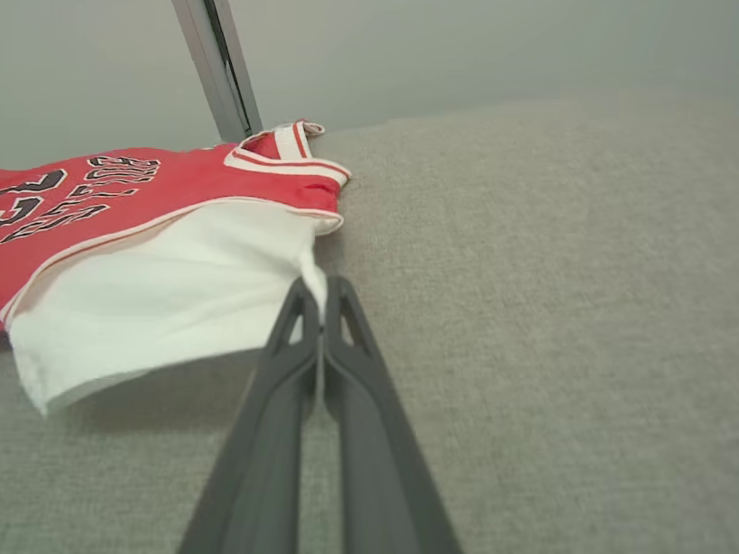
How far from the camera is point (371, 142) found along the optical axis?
325 mm

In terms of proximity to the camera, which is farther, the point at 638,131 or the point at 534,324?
the point at 638,131

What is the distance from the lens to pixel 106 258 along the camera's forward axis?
18.4 centimetres

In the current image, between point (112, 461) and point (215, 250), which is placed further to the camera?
point (215, 250)

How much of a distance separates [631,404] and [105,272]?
0.20m

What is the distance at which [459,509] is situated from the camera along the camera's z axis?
134 mm

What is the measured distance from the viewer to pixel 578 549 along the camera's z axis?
0.13 meters

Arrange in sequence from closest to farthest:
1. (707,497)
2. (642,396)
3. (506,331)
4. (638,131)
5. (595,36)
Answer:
(707,497), (642,396), (506,331), (638,131), (595,36)

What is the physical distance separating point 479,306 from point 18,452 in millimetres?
190

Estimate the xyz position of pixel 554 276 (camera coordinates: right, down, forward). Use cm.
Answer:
(7.9, 0.0, 19.8)

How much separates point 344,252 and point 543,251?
0.305 ft

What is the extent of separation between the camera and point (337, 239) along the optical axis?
0.753ft

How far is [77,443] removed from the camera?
0.16 metres

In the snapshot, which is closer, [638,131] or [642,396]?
[642,396]

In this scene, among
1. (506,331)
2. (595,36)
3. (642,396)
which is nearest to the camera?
(642,396)

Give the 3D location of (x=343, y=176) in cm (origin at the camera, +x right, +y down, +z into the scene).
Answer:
(-1.6, -6.2, 27.1)

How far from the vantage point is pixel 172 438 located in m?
0.16

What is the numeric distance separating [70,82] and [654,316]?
0.71 m

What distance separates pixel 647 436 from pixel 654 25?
62.6cm

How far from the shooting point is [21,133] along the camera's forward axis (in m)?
0.60

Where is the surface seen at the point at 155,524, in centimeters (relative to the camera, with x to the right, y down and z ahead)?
(-6.8, 7.9, 13.6)

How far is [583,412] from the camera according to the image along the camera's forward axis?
154 mm

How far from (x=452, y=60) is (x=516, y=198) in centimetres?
42.9
